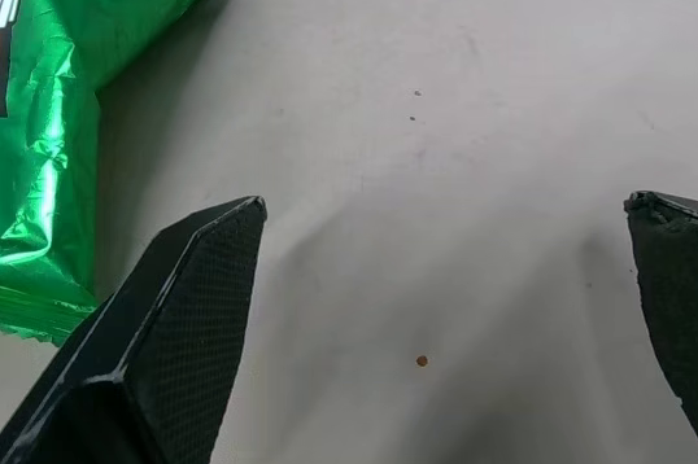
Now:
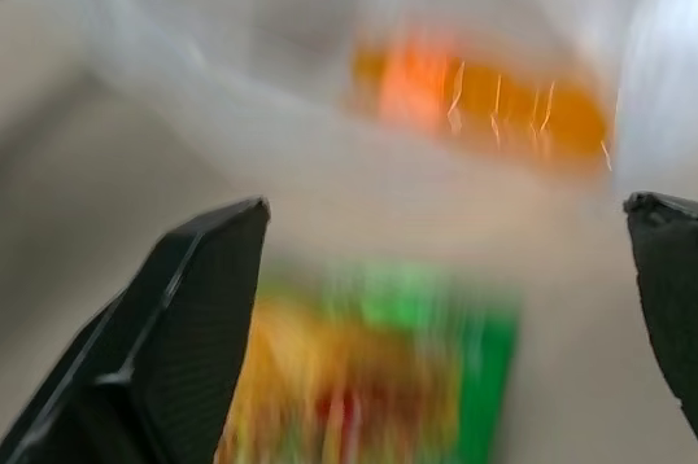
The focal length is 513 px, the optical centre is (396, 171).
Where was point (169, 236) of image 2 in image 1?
on the gripper
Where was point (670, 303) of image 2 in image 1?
on the gripper
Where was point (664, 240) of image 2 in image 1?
on the gripper
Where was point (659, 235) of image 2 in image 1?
on the gripper
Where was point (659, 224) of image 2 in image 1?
on the gripper
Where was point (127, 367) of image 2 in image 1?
on the gripper
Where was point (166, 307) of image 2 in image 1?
on the gripper
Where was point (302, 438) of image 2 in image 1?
out of view
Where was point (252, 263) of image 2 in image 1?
on the gripper
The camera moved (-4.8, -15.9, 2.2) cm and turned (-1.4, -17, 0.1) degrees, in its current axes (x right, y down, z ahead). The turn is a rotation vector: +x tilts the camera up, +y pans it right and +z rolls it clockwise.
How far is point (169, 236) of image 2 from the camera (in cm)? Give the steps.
Match in image 1: it moves with the camera, so can't triangulate
Estimated depth ≈ 7.4 cm
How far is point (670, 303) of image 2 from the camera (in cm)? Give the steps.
Match in image 1: it moves with the camera, so can't triangulate
Estimated depth ≈ 8.3 cm
